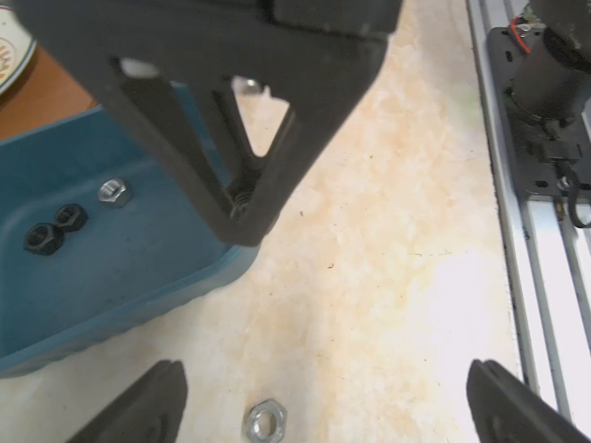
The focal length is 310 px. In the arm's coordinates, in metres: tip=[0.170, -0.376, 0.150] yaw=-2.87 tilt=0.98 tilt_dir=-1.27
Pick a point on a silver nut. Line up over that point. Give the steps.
Silver nut: pixel (265, 421)
Where the gripper would land: (326, 371)
Offset right in the image ≈ -0.040 m
Offset up in the image ≈ -0.026 m
Image right, in the arm's axes = (cos(yaw), sin(yaw)) = (cos(-2.87), sin(-2.87)) = (-0.963, -0.268)
Image up, in the arm's axes = (-sin(yaw), cos(yaw)) = (0.268, -0.963)
Move = offset right * image right + offset up * image up = -0.040 * (-0.963, -0.268) + (-0.026) * (0.268, -0.963) = (0.032, 0.036) m
Target = tip + move = (0.170, -0.376) + (0.032, 0.036) = (0.202, -0.340) m
Distance to move = sqrt(0.032^2 + 0.036^2) = 0.048 m
Lined up before moving (within 0.02 m)? 0.048 >= 0.02, so no
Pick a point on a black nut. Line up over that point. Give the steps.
Black nut: pixel (45, 238)
Where the gripper would land: (326, 371)
Offset right in the image ≈ -0.235 m
Offset up in the image ≈ 0.092 m
Image right, in the arm's axes = (cos(yaw), sin(yaw)) = (cos(-2.87), sin(-2.87)) = (-0.963, -0.268)
Image up, in the arm's axes = (-sin(yaw), cos(yaw)) = (0.268, -0.963)
Move = offset right * image right + offset up * image up = -0.235 * (-0.963, -0.268) + 0.092 * (0.268, -0.963) = (0.251, -0.026) m
Target = tip + move = (0.170, -0.376) + (0.251, -0.026) = (0.421, -0.402) m
Distance to move = sqrt(0.251^2 + (-0.026)^2) = 0.252 m
Lined up before moving (within 0.02 m)? 0.252 >= 0.02, so no
